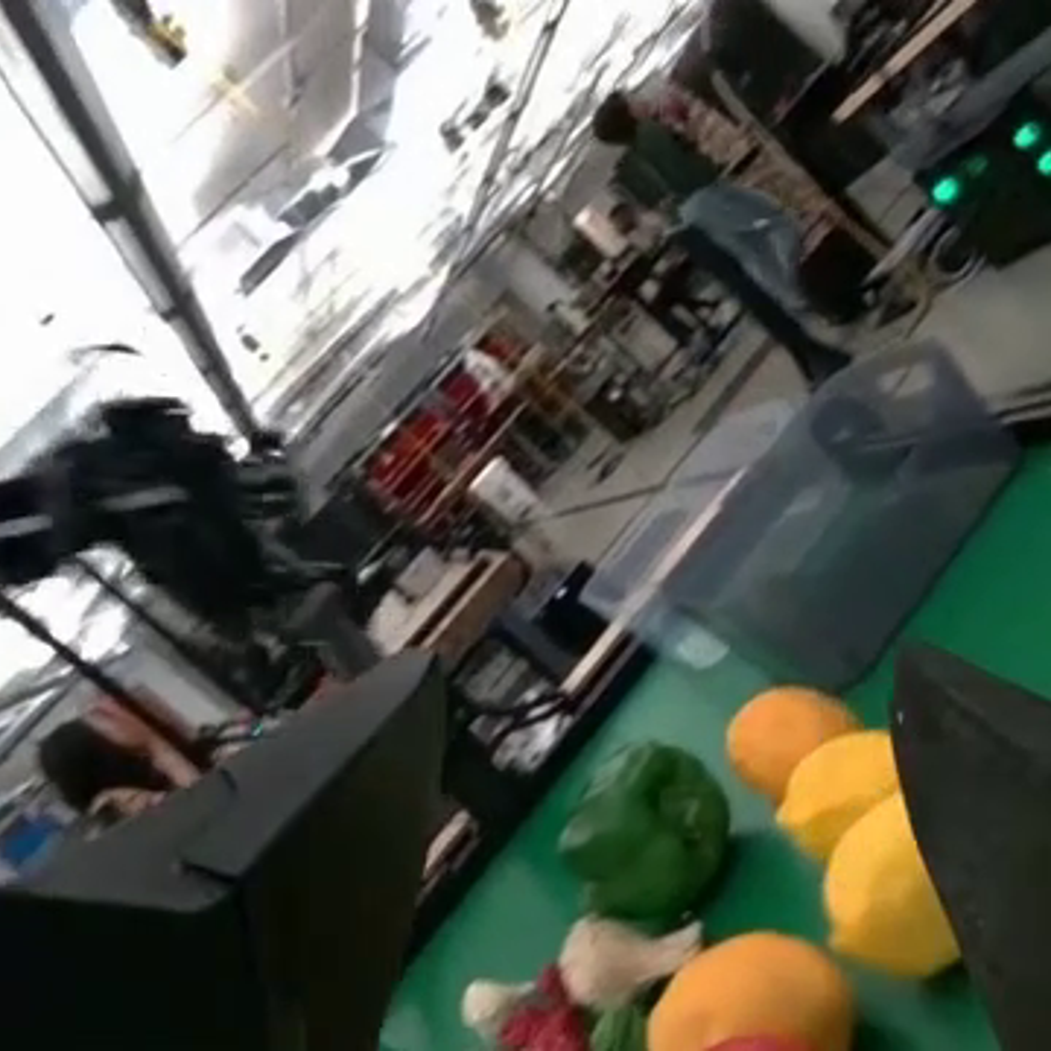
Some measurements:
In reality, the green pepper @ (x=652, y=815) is 76mm wide.
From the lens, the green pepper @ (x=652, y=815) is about 467mm away.
